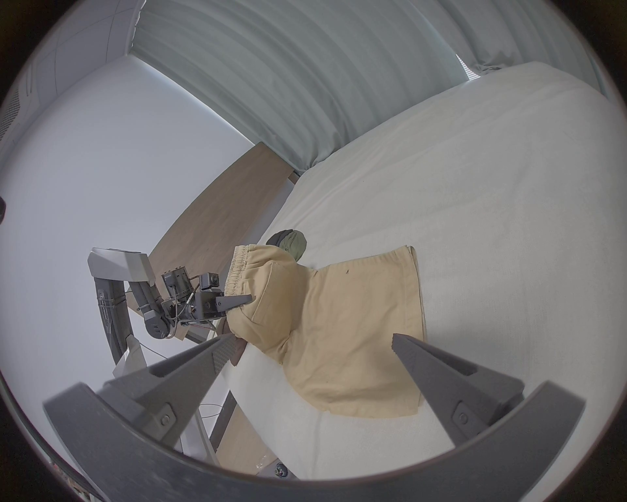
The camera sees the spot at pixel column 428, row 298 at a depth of 20.1 cm.
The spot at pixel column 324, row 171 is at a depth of 99.1 cm.
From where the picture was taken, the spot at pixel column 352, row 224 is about 44.0 cm away.
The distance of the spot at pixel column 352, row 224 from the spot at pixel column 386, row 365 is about 33.7 cm.
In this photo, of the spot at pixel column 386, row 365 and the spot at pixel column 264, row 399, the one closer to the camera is the spot at pixel column 386, row 365.
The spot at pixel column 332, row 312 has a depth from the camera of 31.8 cm.
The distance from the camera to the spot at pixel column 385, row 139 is 65.0 cm.
